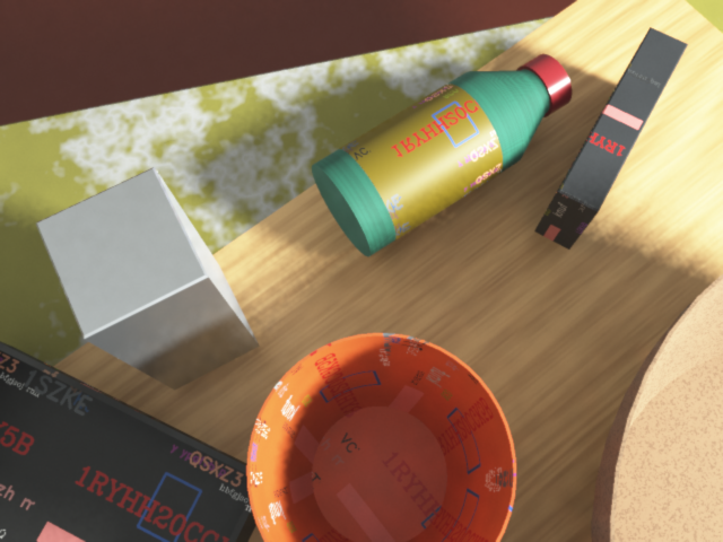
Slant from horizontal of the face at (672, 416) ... 0 degrees
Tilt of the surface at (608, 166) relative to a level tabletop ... 0 degrees
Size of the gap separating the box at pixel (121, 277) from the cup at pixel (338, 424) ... 40 mm
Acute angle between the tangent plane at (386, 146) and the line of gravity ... 78 degrees
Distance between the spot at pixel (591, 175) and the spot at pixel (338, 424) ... 168 mm
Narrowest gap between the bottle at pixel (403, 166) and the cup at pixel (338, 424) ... 62 mm
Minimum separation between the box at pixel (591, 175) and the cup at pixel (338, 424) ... 105 mm
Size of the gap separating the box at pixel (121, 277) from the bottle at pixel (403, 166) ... 65 mm
